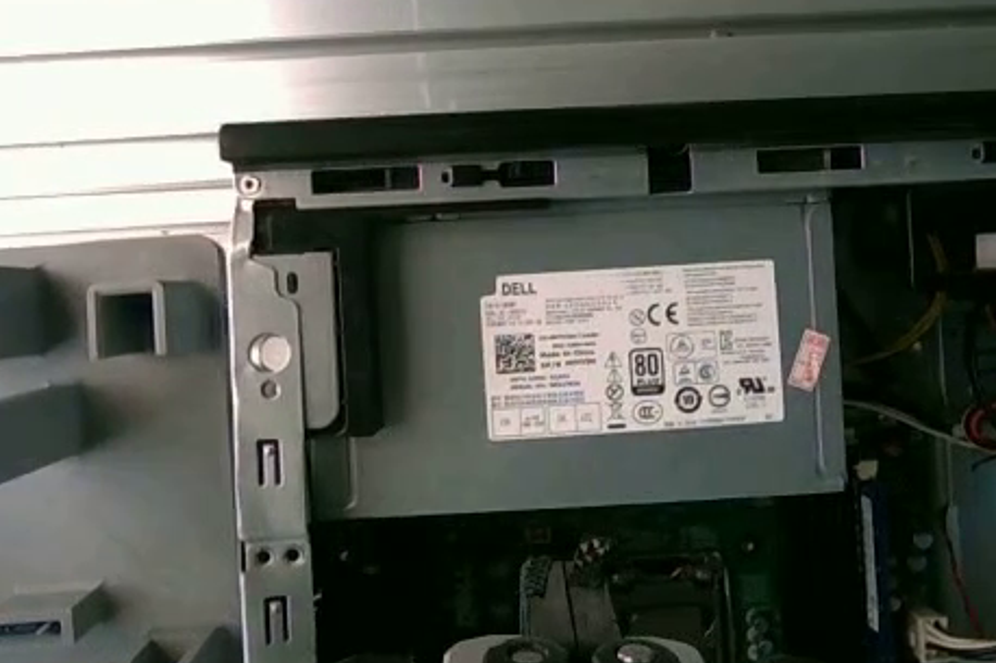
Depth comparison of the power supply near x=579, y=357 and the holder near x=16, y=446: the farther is the holder.
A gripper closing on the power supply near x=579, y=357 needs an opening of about 8 centimetres.
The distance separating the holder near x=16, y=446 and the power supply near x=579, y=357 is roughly 23 centimetres.
